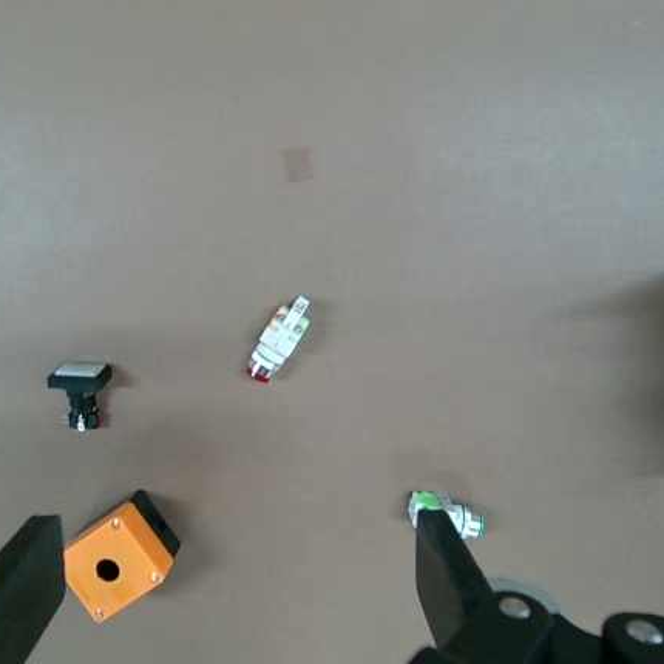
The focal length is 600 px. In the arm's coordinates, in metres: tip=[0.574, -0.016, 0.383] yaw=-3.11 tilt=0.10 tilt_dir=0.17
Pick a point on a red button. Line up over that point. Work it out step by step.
Red button: pixel (280, 340)
Going straight down, the gripper lands at: (311, 323)
Offset right in the image ≈ -0.026 m
Offset up in the image ≈ -0.011 m
Image right, in the arm's axes = (cos(yaw), sin(yaw)) = (cos(-3.11), sin(-3.11)) = (-1.000, -0.032)
Image up, in the arm's axes = (-sin(yaw), cos(yaw)) = (0.032, -1.000)
Move = offset right × image right + offset up × image up = -0.026 × (-1.000, -0.032) + (-0.011) × (0.032, -1.000) = (0.026, 0.012) m
Target = tip + move = (0.574, -0.016) + (0.026, 0.012) = (0.600, -0.004) m
Length of the move = √(0.026² + 0.012²) = 0.029 m
Already lined up (within 0.02 m)? 0.029 ≥ 0.02, so no
